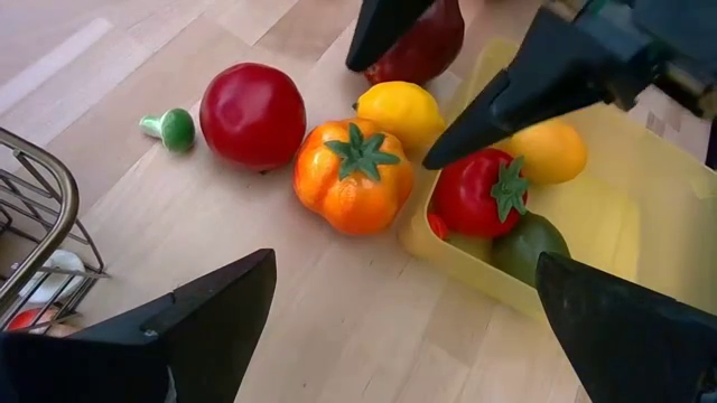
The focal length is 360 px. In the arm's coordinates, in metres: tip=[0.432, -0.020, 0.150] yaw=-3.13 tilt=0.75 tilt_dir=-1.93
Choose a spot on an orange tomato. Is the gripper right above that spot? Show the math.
Orange tomato: pixel (353, 178)
Spot straight below the gripper: (304, 306)
Gap right in the picture ≈ 0.016 m
Gap up in the picture ≈ 0.072 m
Picture right, in the arm's axes = (cos(yaw), sin(yaw)) = (cos(-3.13), sin(-3.13)) = (-1.000, -0.012)
Picture up, in the arm's axes = (-sin(yaw), cos(yaw)) = (0.012, -1.000)
Move = gap right × picture right + gap up × picture up = 0.016 × (-1.000, -0.012) + 0.072 × (0.012, -1.000) = (-0.015, -0.072) m
Target = tip + move = (0.432, -0.020) + (-0.015, -0.072) = (0.417, -0.092) m
Distance to move = √((-0.015)² + (-0.072)²) = 0.074 m
Lined up (within 0.02 m)? 0.074 ≥ 0.02, so no
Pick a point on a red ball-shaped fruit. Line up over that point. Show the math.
Red ball-shaped fruit: pixel (252, 115)
Spot straight below the gripper: (304, 306)
Gap right in the picture ≈ -0.048 m
Gap up in the picture ≈ 0.108 m
Picture right, in the arm's axes = (cos(yaw), sin(yaw)) = (cos(-3.13), sin(-3.13)) = (-1.000, -0.012)
Picture up, in the arm's axes = (-sin(yaw), cos(yaw)) = (0.012, -1.000)
Move = gap right × picture right + gap up × picture up = -0.048 × (-1.000, -0.012) + 0.108 × (0.012, -1.000) = (0.049, -0.107) m
Target = tip + move = (0.432, -0.020) + (0.049, -0.107) = (0.481, -0.127) m
Distance to move = √(0.049² + (-0.107)²) = 0.118 m
Lined up already (within 0.02 m)? 0.118 ≥ 0.02, so no
